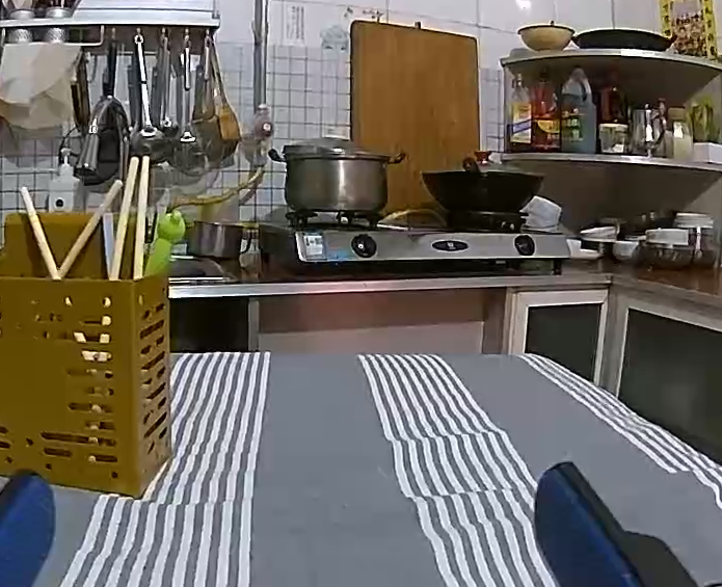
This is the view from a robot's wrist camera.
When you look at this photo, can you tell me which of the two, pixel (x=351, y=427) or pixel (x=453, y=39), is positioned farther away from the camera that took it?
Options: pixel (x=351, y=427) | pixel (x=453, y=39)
pixel (x=453, y=39)

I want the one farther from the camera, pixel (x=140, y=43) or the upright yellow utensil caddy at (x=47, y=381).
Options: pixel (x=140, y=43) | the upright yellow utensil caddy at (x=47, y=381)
pixel (x=140, y=43)

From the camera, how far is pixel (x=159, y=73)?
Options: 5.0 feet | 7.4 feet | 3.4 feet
5.0 feet

